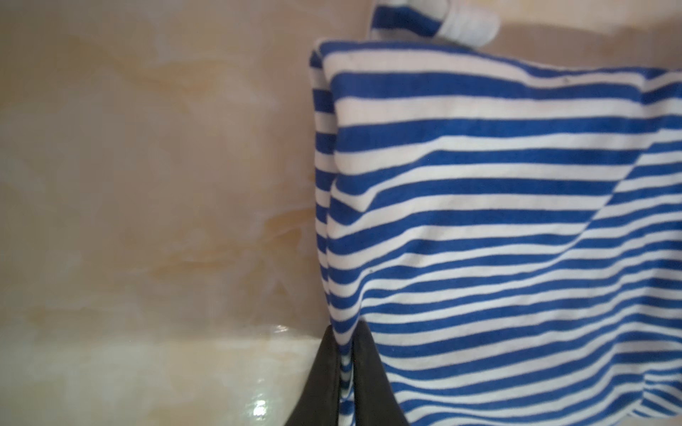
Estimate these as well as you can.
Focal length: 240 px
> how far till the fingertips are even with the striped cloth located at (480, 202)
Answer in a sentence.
The approach depth from the fingertips to the striped cloth located at (480, 202) is about 0.010 m.
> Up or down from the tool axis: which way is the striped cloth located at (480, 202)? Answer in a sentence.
In the end effector's frame, the vertical direction toward the striped cloth located at (480, 202) is up.
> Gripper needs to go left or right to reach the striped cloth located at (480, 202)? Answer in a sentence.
With the gripper as reference, the striped cloth located at (480, 202) sits to the right.
